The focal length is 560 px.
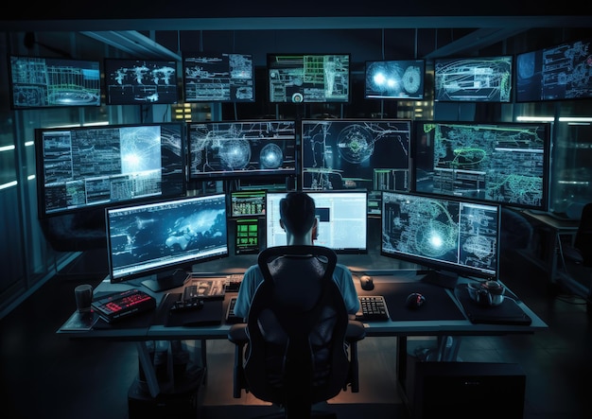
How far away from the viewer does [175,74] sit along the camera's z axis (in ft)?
18.2

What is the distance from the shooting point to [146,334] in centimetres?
248

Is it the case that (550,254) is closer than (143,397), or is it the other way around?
(143,397)

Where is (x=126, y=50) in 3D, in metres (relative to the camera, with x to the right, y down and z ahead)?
(-2.20, -2.06, 7.26)

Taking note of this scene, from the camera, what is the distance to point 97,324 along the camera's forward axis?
252 cm

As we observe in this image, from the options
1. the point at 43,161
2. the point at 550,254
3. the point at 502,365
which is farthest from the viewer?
the point at 550,254

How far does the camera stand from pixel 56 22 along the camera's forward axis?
331cm

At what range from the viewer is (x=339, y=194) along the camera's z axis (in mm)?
3092

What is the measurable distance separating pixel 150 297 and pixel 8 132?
9.12 feet

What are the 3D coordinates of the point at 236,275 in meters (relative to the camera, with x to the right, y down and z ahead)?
(-0.32, 0.36, 3.06)

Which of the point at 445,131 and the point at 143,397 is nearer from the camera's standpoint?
the point at 143,397

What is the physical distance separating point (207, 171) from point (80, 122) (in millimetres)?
3145

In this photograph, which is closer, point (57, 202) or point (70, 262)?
point (57, 202)

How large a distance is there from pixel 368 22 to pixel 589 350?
2.65 meters

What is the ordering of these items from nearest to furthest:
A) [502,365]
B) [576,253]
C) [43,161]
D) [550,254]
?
[502,365] → [43,161] → [576,253] → [550,254]

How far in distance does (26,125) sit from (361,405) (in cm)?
375

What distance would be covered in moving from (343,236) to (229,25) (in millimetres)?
1497

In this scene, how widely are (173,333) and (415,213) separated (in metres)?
1.38

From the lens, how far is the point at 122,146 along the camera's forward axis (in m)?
3.39

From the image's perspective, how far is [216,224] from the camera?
9.97 feet

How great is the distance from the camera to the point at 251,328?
2.16 metres

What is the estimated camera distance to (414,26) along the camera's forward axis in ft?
11.6

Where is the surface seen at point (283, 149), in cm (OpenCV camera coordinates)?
(-8, -38, 361)
